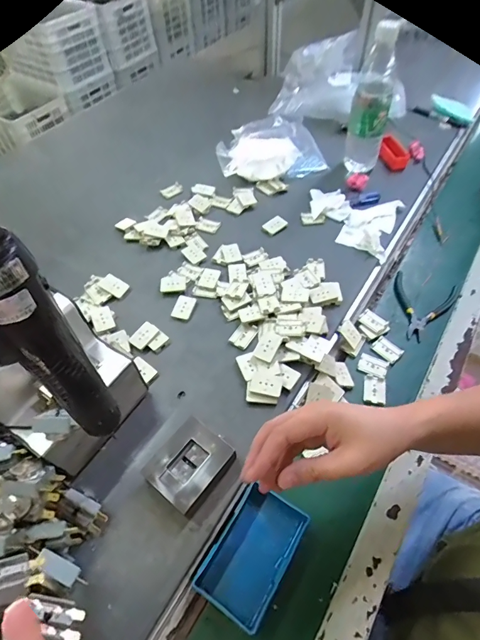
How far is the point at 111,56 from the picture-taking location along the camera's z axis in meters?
1.855

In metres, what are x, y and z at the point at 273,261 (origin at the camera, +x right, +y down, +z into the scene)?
(0.051, -0.089, 0.575)

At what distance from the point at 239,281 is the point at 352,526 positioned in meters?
0.337

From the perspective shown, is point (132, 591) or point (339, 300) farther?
point (339, 300)

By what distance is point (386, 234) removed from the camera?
0.611 meters

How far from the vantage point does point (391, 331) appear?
549 mm

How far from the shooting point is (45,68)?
1777mm

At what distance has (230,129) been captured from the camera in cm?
78.5

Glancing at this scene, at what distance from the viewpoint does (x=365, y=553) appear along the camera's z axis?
39.0 cm

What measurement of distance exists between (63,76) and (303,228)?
1770 millimetres

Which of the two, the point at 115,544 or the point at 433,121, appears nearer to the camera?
the point at 115,544

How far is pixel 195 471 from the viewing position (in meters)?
0.391

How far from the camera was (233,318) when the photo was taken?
522 millimetres

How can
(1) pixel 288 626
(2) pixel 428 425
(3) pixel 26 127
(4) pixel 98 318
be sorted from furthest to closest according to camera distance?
(3) pixel 26 127, (4) pixel 98 318, (1) pixel 288 626, (2) pixel 428 425

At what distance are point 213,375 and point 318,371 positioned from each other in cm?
13.1

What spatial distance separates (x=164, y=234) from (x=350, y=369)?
0.358 metres

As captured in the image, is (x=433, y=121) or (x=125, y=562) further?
(x=433, y=121)

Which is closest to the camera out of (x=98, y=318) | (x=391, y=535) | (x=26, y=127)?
(x=391, y=535)

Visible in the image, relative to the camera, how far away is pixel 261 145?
68.2 cm

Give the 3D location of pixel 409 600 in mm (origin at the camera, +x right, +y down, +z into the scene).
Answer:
(181, 300, 403)

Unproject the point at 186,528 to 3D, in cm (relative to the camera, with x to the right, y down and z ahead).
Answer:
(-5.4, 21.1, 38.2)

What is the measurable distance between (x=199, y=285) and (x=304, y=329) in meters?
0.173

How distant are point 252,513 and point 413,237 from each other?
1.725ft
